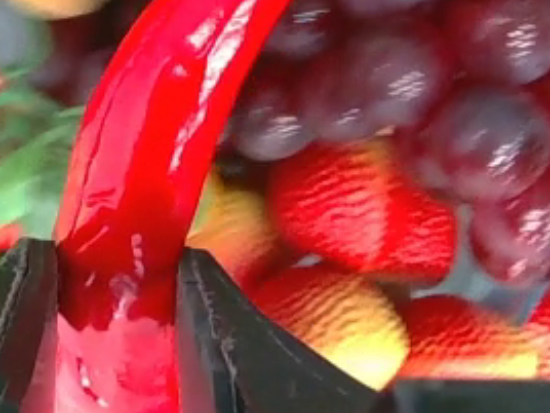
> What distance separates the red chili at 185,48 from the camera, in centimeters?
12.2 centimeters
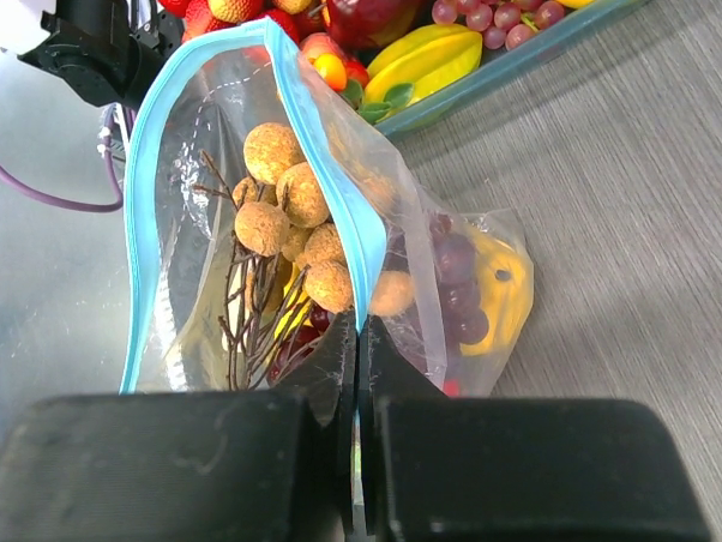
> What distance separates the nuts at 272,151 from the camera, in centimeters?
18.6 centimeters
